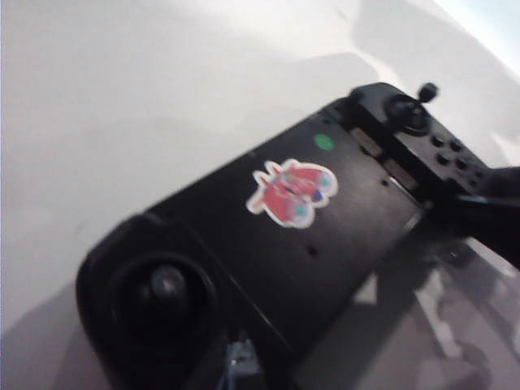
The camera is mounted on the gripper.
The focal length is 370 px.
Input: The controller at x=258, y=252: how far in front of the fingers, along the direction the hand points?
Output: 0.054 metres
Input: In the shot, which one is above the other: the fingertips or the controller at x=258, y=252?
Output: the controller at x=258, y=252
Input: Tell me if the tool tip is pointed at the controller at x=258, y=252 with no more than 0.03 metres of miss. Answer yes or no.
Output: yes
